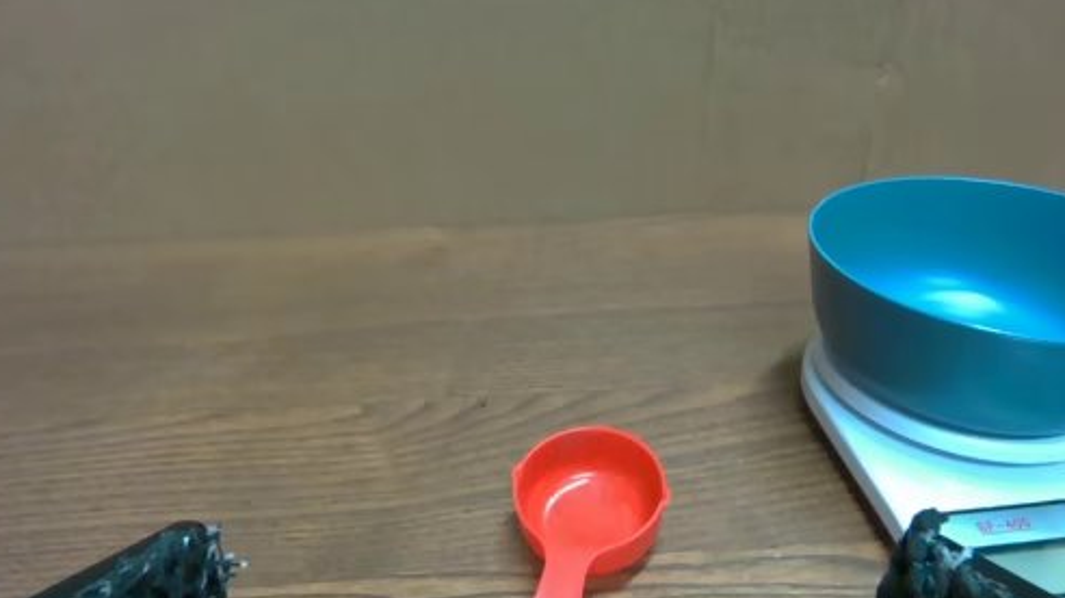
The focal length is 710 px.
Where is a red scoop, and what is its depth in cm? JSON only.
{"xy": [589, 477], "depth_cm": 32.1}
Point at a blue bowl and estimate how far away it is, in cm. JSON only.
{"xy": [1018, 304], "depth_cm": 38.1}
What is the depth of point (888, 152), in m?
0.609
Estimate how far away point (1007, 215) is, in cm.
37.8
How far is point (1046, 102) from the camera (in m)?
0.596
